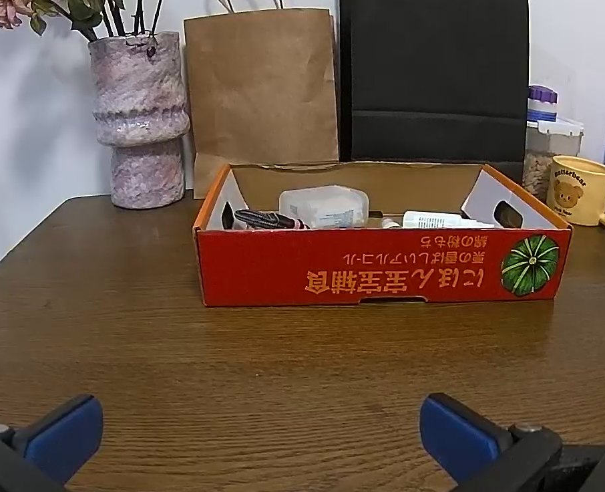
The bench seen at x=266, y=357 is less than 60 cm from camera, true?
Yes
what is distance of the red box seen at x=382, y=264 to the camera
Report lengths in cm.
Depth: 41.3 cm.
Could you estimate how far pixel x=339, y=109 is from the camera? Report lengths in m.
The camera is 0.704 m from pixel x=339, y=109.
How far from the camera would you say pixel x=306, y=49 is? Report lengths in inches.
Estimated at 26.0 in.
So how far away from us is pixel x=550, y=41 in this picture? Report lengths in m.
Roughly 0.722 m from the viewpoint.
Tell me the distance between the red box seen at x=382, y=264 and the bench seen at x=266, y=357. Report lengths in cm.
My estimate is 12.7 cm.
